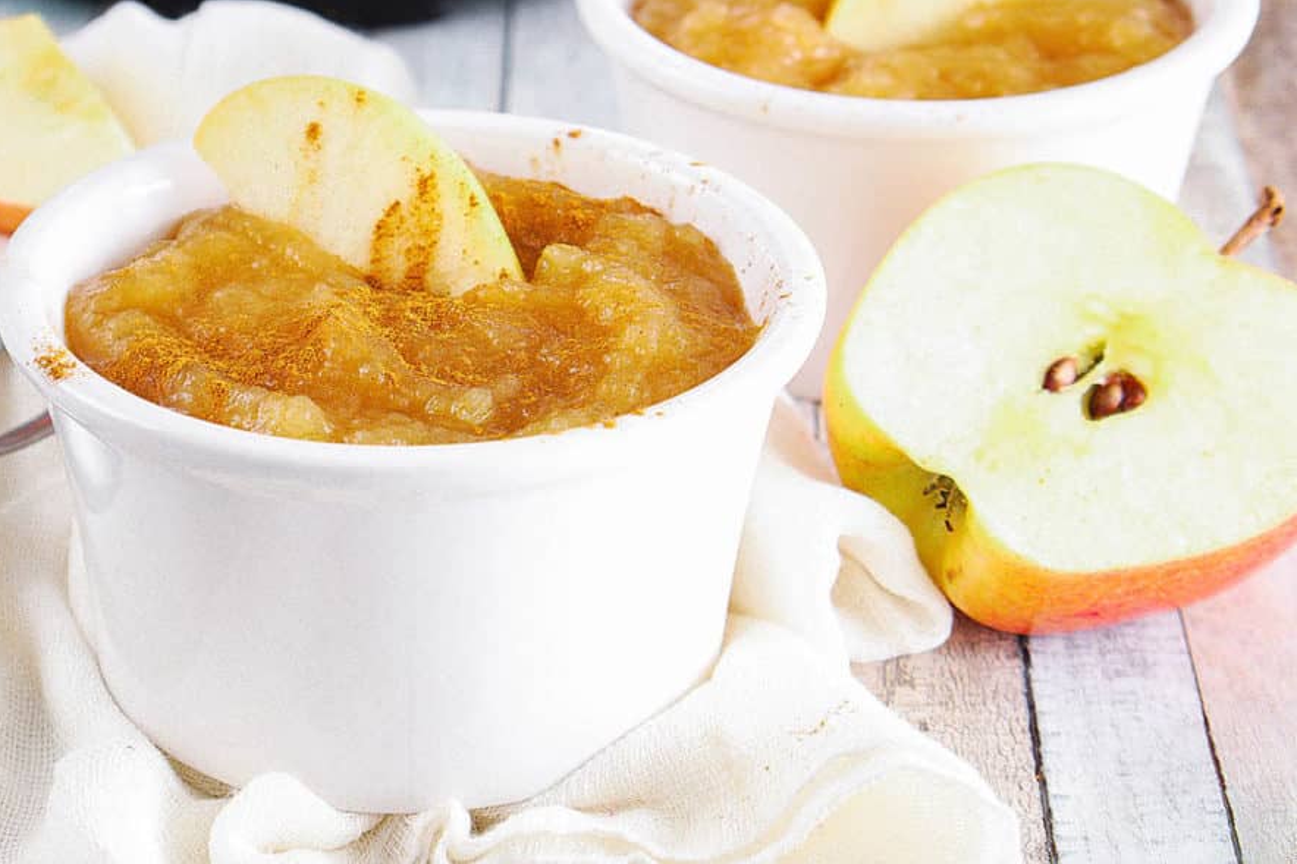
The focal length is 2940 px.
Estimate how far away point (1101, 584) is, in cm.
38.7
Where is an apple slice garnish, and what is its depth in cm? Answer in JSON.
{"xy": [358, 182], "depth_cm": 38.2}
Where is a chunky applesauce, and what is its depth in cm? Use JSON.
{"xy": [411, 343], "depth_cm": 36.5}
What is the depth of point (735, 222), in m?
0.389
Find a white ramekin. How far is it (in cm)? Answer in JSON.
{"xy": [408, 540], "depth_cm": 34.1}
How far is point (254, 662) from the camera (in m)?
0.356
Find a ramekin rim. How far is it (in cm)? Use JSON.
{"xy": [370, 461], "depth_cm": 33.2}
